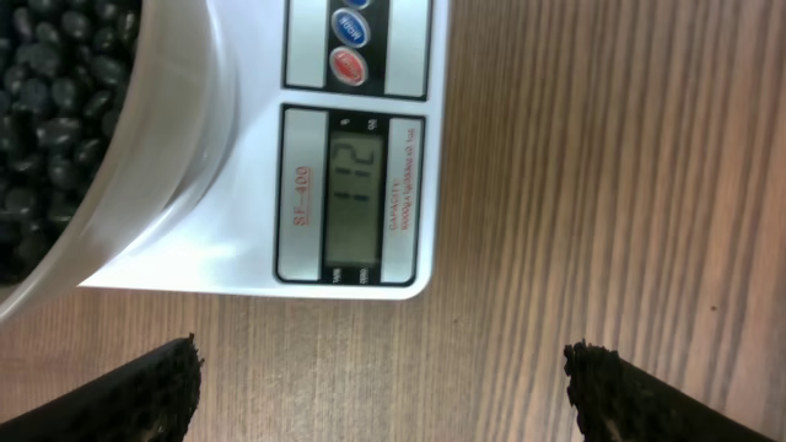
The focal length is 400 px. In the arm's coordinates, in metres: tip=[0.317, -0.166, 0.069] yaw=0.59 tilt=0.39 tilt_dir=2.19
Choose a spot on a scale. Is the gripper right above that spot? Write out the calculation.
Scale: pixel (310, 225)
Going straight down, the gripper lands at: (394, 295)
Error right in the picture ≈ -0.032 m
Error up in the picture ≈ 0.029 m
Picture right, in the arm's axes = (cos(yaw), sin(yaw)) = (cos(0.59), sin(0.59)) = (0.831, 0.556)
Picture up, in the arm's axes = (-sin(yaw), cos(yaw)) = (-0.556, 0.831)
Move = error right * picture right + error up * picture up = -0.032 * (0.831, 0.556) + 0.029 * (-0.556, 0.831) = (-0.043, 0.006) m
Target = tip + move = (0.317, -0.166) + (-0.043, 0.006) = (0.274, -0.160) m
Distance to move = sqrt((-0.043)^2 + 0.006^2) = 0.043 m
Lined up (within 0.02 m)? 0.043 >= 0.02, so no
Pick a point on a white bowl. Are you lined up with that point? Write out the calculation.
White bowl: pixel (170, 141)
Going straight down, the gripper lands at: (394, 295)
Error right in the picture ≈ -0.050 m
Error up in the picture ≈ 0.051 m
Picture right, in the arm's axes = (cos(yaw), sin(yaw)) = (cos(0.59), sin(0.59)) = (0.831, 0.556)
Picture up, in the arm's axes = (-sin(yaw), cos(yaw)) = (-0.556, 0.831)
Move = error right * picture right + error up * picture up = -0.050 * (0.831, 0.556) + 0.051 * (-0.556, 0.831) = (-0.070, 0.015) m
Target = tip + move = (0.317, -0.166) + (-0.070, 0.015) = (0.247, -0.151) m
Distance to move = sqrt((-0.070)^2 + 0.015^2) = 0.072 m
Lined up (within 0.02 m)? 0.072 >= 0.02, so no
